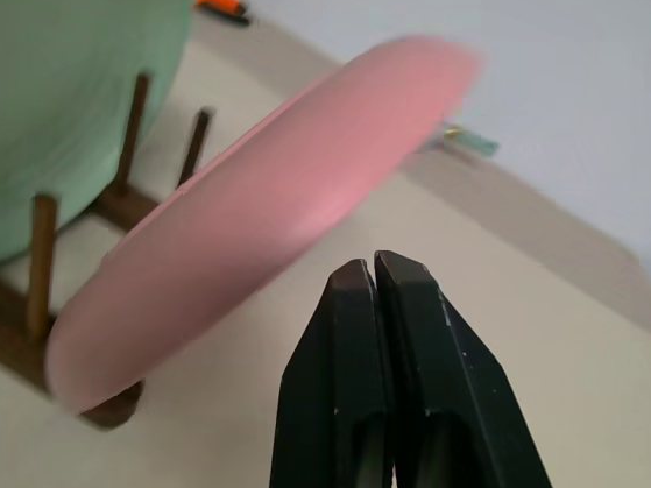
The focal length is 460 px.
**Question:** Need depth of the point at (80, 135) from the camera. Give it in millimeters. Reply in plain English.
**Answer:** The depth is 234 mm.

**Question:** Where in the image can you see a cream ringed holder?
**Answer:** I can't see the cream ringed holder here.

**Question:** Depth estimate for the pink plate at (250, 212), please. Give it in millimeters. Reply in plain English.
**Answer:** Close to 88 mm.

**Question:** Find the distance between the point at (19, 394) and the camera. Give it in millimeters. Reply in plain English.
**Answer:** It's 190 mm away.

